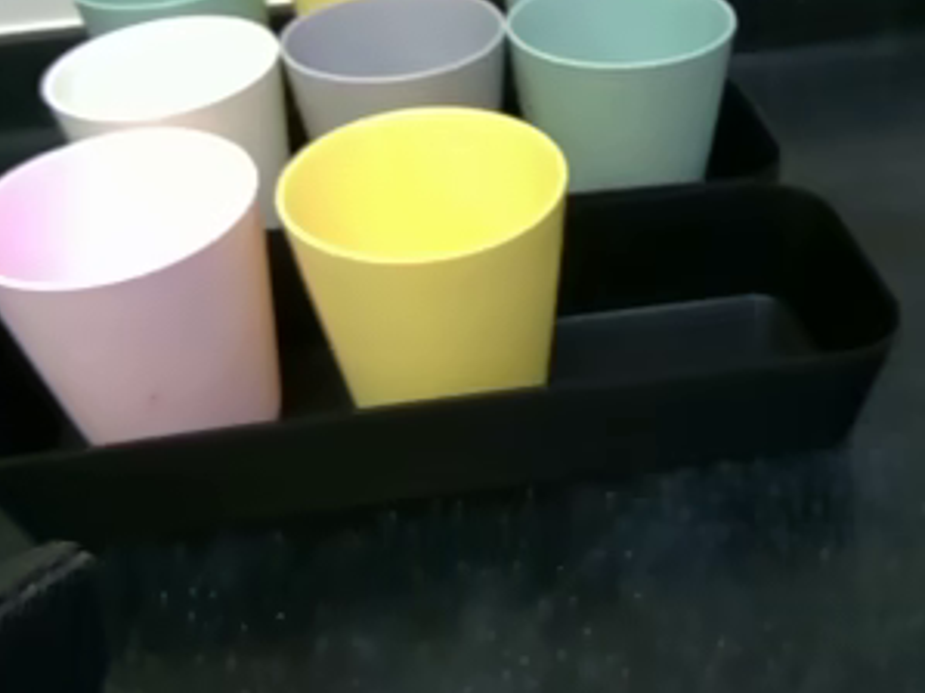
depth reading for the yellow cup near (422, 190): 11.5 inches
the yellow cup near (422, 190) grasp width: 2.5 inches
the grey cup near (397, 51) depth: 14.4 inches
